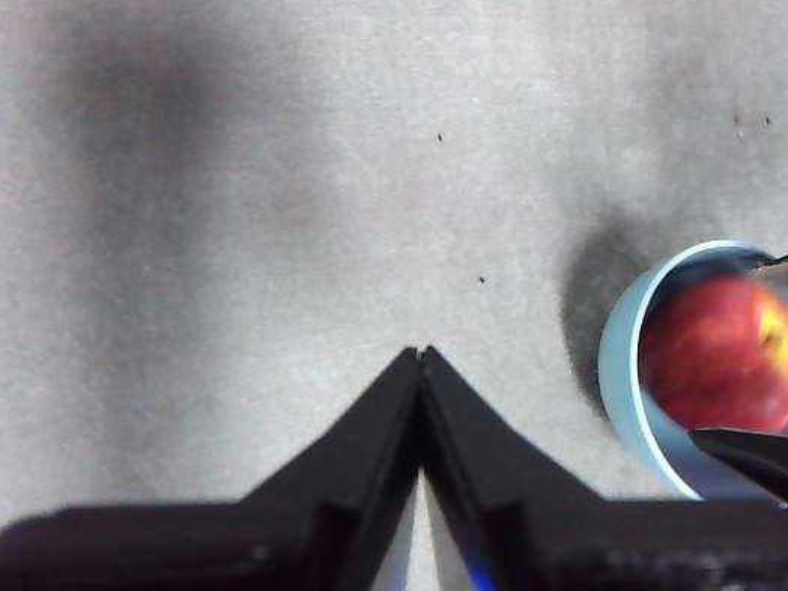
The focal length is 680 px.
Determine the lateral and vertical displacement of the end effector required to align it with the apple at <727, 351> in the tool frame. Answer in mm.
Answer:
right: 131 millimetres / down: 80 millimetres
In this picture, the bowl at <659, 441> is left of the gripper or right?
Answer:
right
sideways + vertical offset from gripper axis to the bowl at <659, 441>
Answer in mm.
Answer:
right: 108 millimetres / down: 127 millimetres
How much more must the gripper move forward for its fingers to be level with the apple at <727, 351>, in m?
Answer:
0.152 metres
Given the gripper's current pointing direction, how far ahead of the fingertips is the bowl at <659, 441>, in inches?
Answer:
6.0 inches
